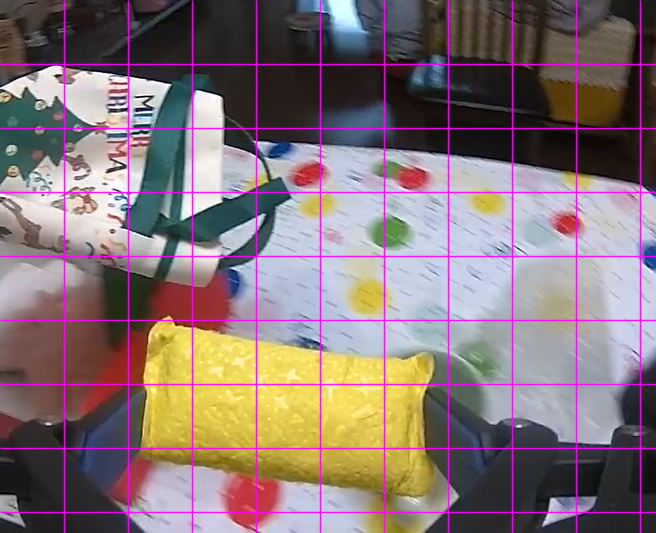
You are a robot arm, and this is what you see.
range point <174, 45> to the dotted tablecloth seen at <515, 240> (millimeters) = 3275
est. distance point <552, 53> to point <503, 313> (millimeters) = 1537
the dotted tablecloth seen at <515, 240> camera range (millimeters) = 529
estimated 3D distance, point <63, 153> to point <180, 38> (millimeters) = 3481
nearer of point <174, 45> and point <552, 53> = point <552, 53>
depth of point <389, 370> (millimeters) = 140
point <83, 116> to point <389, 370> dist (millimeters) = 237
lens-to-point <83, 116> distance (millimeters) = 278
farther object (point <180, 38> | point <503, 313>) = point <180, 38>
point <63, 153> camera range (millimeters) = 272
